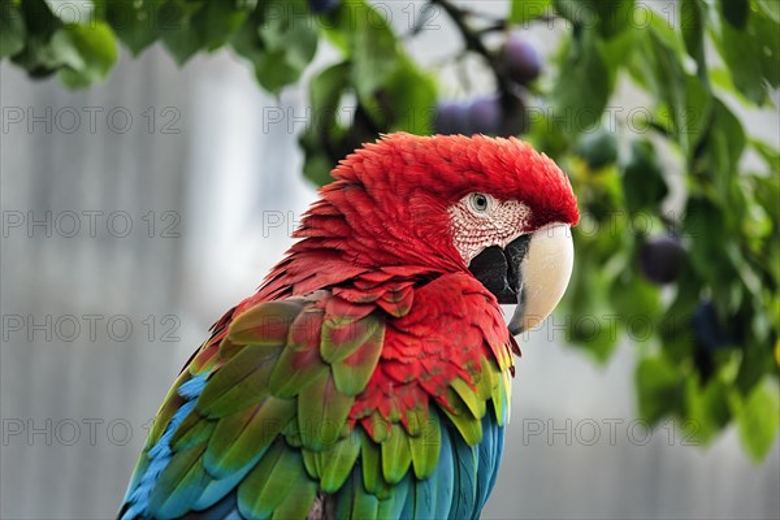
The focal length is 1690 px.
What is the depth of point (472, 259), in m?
1.231
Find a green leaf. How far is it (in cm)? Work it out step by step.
Position in the image: (583, 85)
Endpoints: (575, 134), (590, 33)
Apparent span = √((590 - 575)² + (134 - 33)²) = 102 px
Actual span ≈ 7.8 cm
Distance = focal length × actual span / apparent span = 1690 × 7.8 / 102 = 129.2 cm
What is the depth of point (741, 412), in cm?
161.6
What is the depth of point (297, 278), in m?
1.171
